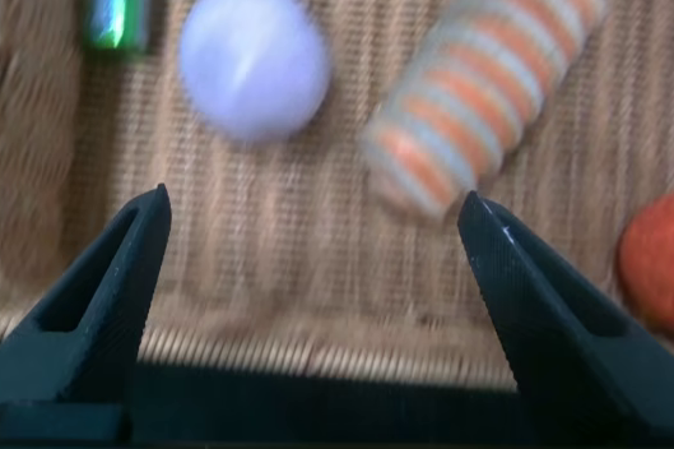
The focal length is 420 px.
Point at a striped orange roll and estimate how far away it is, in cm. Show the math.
Position in the image: (478, 97)
Opposite edges: (421, 45), (534, 120)
Apparent size = sqrt((534 - 421)**2 + (120 - 45)**2) = 136 px
Actual size ~ 6.4 cm
Depth = focal length * actual size / apparent size = 420 * 6.4 / 136 = 19.8 cm
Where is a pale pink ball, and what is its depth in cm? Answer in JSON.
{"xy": [252, 63], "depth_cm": 17.3}
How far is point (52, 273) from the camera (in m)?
0.193
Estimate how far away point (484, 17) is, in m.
0.180
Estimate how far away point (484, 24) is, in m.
0.180
